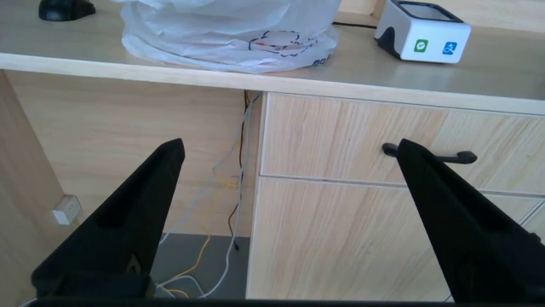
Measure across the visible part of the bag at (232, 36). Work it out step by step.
Actual size ≈ 25.7 cm
Edges: (123, 36), (337, 36)
Apparent size = 337 - 123 = 214 px
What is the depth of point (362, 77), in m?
0.342
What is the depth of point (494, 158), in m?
0.396
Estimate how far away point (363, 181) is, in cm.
42.2
